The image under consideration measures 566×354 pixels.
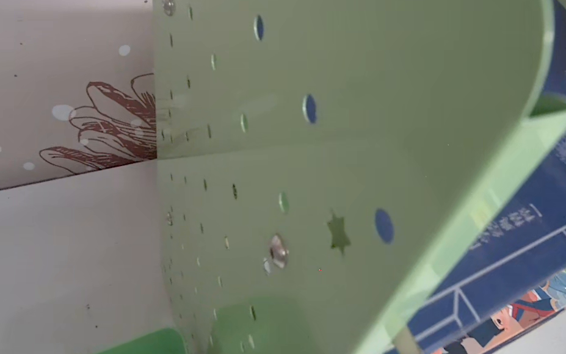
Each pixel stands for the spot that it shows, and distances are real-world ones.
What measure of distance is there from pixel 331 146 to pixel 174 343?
0.231m

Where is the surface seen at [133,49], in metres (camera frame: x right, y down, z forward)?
(-0.143, -0.117, 0.419)

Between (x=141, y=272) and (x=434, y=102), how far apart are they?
389mm

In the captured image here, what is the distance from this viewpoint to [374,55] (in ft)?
0.214

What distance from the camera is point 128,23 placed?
40.0 cm

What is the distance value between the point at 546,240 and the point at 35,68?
16.49 inches

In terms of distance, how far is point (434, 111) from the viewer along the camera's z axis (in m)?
0.056

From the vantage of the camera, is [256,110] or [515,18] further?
[256,110]

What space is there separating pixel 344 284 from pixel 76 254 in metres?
0.379

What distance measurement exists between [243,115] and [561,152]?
11.6 centimetres

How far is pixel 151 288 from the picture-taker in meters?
0.394

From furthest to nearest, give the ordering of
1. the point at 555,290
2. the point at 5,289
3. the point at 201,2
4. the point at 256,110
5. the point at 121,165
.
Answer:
1. the point at 121,165
2. the point at 5,289
3. the point at 555,290
4. the point at 201,2
5. the point at 256,110

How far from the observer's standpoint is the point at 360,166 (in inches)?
2.92

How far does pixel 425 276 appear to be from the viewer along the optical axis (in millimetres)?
68

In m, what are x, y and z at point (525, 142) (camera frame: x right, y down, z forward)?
(0.030, -0.004, 0.048)

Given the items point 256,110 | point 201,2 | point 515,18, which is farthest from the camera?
point 201,2

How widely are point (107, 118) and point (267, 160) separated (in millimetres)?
389

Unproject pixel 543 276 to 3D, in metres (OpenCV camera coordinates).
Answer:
(0.074, 0.026, 0.109)

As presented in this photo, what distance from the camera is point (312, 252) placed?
98 mm

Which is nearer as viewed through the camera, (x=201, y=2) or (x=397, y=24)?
(x=397, y=24)

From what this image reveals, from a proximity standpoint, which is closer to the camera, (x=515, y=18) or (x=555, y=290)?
(x=515, y=18)

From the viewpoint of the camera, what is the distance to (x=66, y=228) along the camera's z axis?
1.380 feet

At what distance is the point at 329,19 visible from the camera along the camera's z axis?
0.075 m
